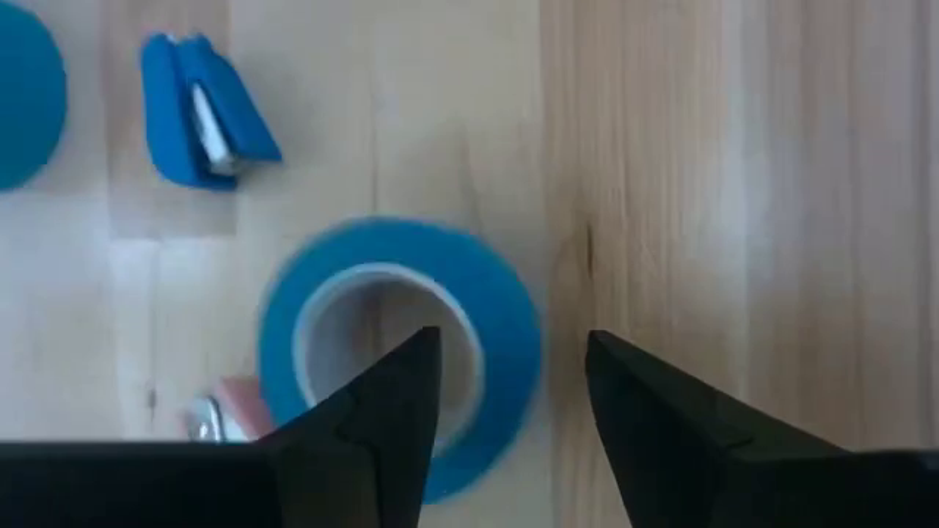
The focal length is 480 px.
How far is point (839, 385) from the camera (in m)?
0.100
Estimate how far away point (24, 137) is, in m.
0.142
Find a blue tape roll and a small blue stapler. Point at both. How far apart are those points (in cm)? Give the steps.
Blue tape roll: at (418, 247), depth ≈ 10.6 cm
Small blue stapler: at (210, 137), depth ≈ 12.1 cm
Difference in the image plane ≈ 6.2 cm
Depth difference = 12.1 − 10.6 = 1.5 cm
Straight-line distance = √(difference in the image plane² + depth difference²) = √(6.2² + 1.5²) = 6.4 cm
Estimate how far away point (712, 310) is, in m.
0.106
